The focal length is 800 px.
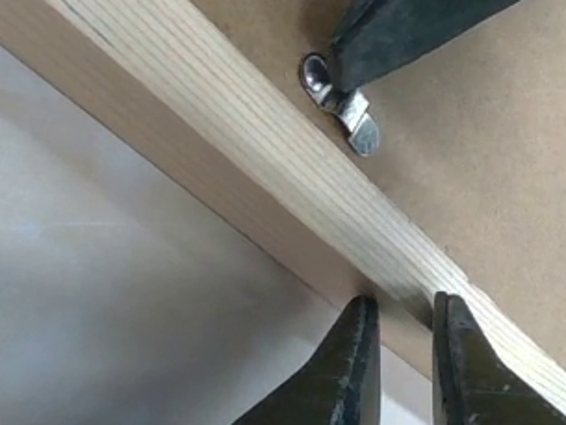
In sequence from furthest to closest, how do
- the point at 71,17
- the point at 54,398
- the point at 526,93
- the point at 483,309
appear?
1. the point at 526,93
2. the point at 483,309
3. the point at 54,398
4. the point at 71,17

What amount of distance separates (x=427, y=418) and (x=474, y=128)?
0.213ft

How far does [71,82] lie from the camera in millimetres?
117

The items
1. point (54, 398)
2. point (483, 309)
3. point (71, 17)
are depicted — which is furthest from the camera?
point (483, 309)

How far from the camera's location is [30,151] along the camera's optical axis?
0.120m

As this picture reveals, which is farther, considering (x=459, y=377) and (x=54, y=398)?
(x=54, y=398)

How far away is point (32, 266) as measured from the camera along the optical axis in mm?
120

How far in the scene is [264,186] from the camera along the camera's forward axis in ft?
0.399

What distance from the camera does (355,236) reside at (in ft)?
0.438

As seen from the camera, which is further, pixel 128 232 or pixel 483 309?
pixel 483 309

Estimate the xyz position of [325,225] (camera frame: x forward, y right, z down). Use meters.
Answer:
(0.129, 0.007, 0.002)

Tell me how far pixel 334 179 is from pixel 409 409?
67 millimetres

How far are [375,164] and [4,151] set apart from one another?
6.6 centimetres

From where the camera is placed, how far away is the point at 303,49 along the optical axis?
0.138m

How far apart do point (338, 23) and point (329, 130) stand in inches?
0.77

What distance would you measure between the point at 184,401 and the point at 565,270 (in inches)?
4.25

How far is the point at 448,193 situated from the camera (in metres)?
0.166

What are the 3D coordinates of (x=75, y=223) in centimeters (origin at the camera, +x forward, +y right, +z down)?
(12.4, -3.0, 0.2)

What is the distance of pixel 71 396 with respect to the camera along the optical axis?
0.124 meters

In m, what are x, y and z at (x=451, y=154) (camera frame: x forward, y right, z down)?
(0.167, 0.036, -0.012)

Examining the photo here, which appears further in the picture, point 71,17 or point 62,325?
point 62,325

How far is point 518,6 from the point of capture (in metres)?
0.183

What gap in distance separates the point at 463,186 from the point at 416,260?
33mm
